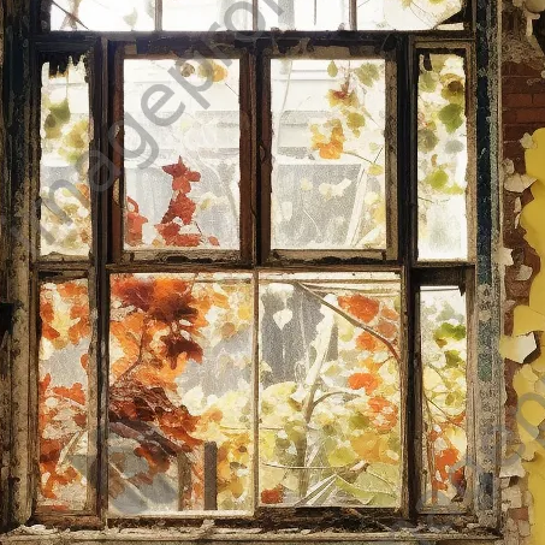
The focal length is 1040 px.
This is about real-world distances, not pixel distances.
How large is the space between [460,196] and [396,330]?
57cm

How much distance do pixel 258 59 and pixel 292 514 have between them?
1.73 meters

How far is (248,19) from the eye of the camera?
13.4 feet

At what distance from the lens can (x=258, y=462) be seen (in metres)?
3.83

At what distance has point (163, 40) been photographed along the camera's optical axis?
407 centimetres

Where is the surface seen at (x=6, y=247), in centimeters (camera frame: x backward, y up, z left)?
(-390, 9, 99)

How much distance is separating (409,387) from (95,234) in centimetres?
132

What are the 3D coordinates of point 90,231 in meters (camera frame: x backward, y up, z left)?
(-3.97, 0.15, 0.69)

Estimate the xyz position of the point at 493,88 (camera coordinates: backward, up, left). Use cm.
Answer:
(-397, 68, -82)

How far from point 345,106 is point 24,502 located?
1922 millimetres

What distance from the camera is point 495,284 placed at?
3899 millimetres

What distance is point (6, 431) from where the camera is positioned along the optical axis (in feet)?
12.5

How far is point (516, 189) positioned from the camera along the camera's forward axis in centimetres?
384

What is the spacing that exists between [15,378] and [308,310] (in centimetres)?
113

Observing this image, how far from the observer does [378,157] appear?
13.2ft

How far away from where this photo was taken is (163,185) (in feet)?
13.1

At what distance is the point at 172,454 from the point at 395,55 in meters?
1.73

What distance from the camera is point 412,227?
3985 millimetres
